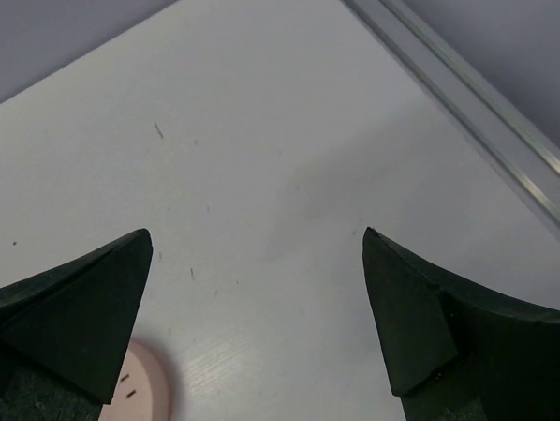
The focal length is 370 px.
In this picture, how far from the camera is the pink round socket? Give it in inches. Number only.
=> 10.5
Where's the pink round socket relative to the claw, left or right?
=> left
